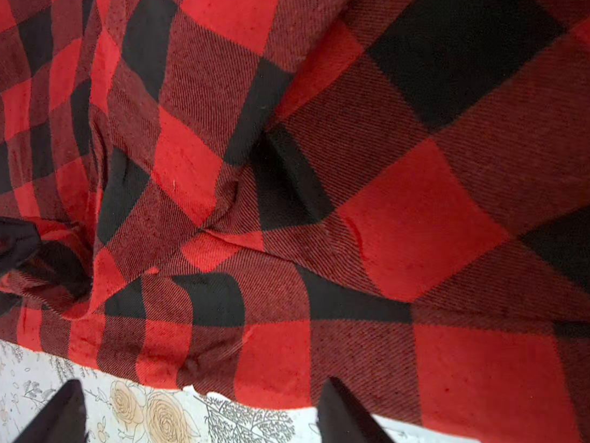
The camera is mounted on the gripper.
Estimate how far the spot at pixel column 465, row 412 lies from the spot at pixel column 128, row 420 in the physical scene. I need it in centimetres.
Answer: Best guess: 20.7 cm.
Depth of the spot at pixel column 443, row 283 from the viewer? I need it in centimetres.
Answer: Approximately 13.7 cm.
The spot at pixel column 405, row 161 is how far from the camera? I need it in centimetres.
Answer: Depth: 13.6 cm.
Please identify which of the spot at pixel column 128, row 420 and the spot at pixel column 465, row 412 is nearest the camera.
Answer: The spot at pixel column 465, row 412 is closest.
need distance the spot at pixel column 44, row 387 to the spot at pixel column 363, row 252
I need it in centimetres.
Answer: I get 30.5 cm.
